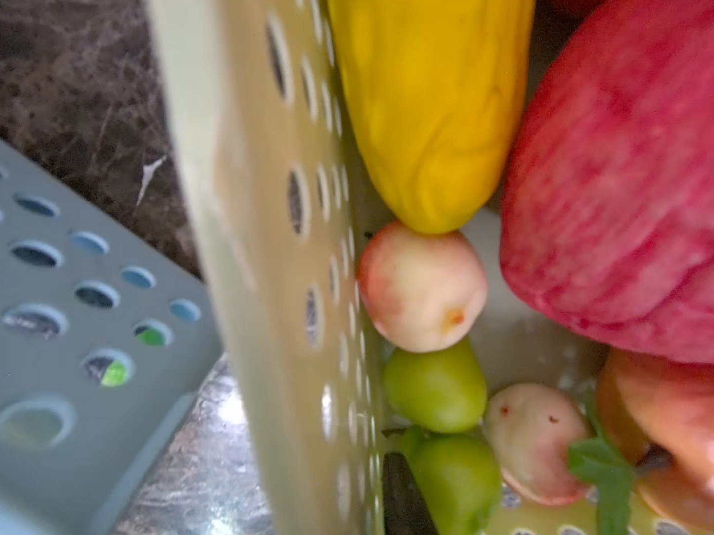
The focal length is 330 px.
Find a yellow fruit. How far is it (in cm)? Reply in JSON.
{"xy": [430, 101], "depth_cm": 6.2}
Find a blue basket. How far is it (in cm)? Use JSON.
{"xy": [12, 298], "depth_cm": 6.7}
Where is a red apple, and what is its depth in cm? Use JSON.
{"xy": [683, 194], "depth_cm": 5.2}
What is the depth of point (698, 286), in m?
0.054
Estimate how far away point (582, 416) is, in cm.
10.6
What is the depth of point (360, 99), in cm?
6.7
